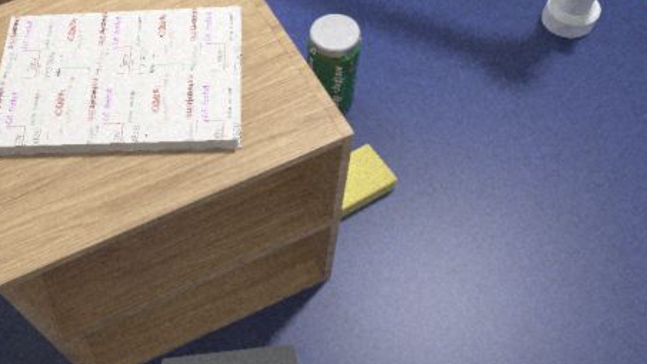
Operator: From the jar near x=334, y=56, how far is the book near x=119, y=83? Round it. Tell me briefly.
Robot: Looks like 38 cm.
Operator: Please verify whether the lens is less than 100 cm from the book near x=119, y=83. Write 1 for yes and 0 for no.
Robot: 1
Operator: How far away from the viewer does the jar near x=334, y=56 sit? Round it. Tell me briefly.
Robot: About 92 cm from the camera.
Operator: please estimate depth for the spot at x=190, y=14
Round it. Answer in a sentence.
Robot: It's roughly 66 cm from the lens.
